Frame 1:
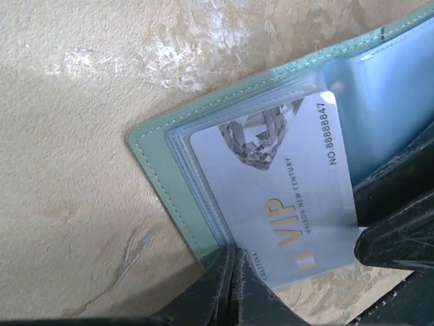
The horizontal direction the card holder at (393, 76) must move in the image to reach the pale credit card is left.
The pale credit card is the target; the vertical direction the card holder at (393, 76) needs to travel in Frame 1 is down.
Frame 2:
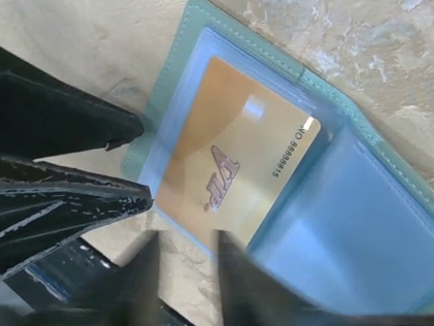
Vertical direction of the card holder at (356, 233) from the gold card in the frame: down
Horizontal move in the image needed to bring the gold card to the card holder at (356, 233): right.
